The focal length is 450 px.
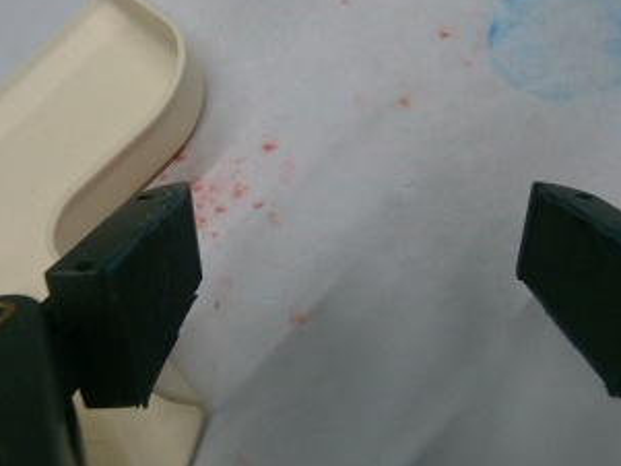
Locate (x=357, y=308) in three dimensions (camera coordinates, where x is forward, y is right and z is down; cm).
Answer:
(11.8, 1.3, 2.0)

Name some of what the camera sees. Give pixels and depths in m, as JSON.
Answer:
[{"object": "blue round stain", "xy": [568, 42], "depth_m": 0.132}, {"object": "cream dustpan", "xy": [5, 188], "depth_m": 0.173}]

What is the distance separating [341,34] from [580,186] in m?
0.095

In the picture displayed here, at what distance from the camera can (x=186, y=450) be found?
0.115 metres

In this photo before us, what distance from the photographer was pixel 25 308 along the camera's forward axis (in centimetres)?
7.2

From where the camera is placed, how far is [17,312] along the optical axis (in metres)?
0.071

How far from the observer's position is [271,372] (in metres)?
0.118

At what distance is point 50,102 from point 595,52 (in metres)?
0.197

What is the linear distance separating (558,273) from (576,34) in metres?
0.094

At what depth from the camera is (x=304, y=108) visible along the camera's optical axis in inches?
5.91

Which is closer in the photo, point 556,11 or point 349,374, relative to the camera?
point 349,374

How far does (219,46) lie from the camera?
0.173 metres

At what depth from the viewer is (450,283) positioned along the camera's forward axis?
114mm

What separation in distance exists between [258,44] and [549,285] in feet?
0.440

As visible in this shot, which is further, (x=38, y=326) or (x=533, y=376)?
(x=533, y=376)

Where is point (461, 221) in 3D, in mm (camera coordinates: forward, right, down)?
(120, 41, -3)

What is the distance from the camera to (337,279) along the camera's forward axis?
0.123m

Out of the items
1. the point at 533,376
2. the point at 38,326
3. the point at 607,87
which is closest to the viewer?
the point at 38,326
